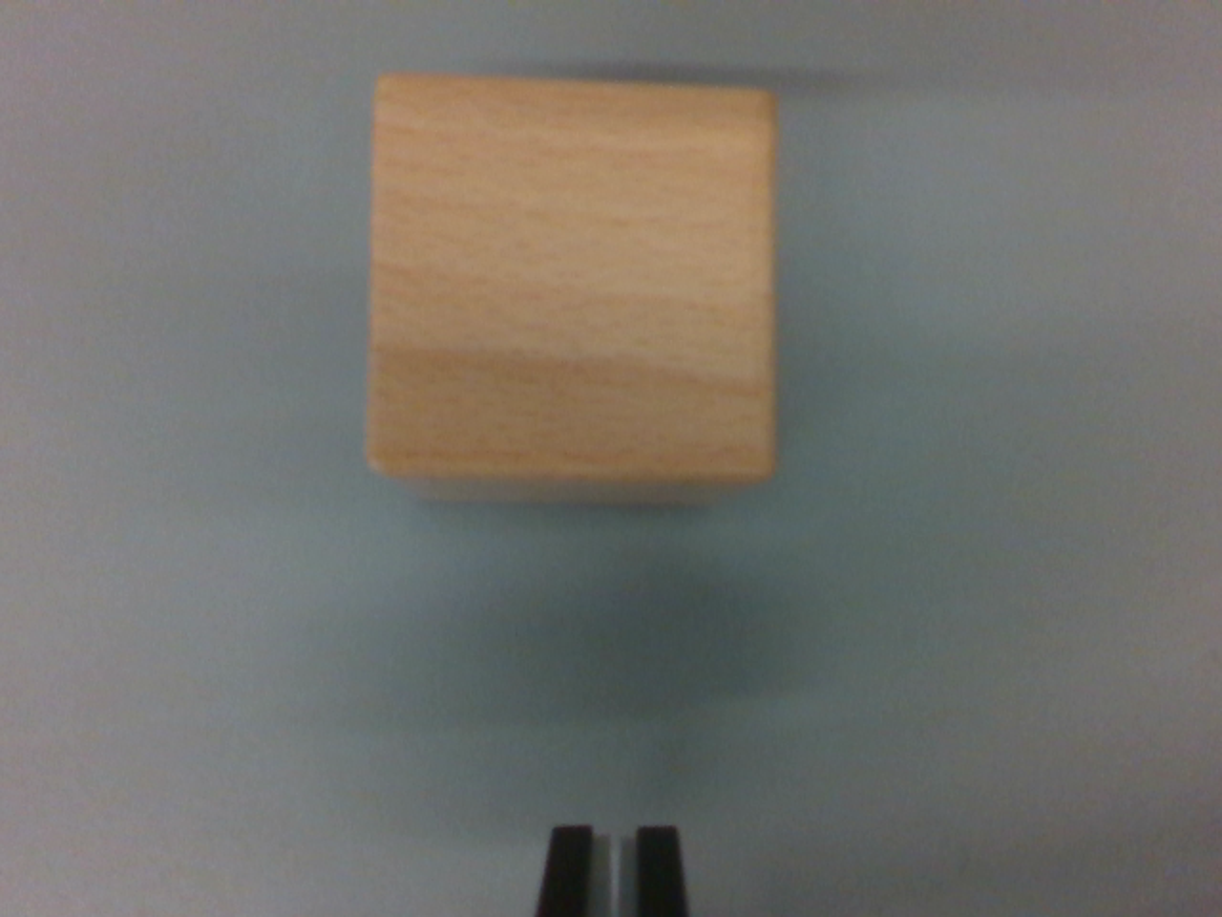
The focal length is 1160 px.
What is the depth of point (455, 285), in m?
0.128
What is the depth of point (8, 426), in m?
0.161
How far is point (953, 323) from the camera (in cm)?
17.6
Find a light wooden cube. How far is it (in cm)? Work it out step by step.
Position in the image: (575, 316)
Endpoints: (372, 284), (773, 292)
Span in pixels = sqrt((773 - 372)^2 + (292 - 284)^2) = 401 px
True span ≈ 4.4 cm
Depth = focal length * true span / span in pixels = 1160 * 4.4 / 401 = 12.7 cm
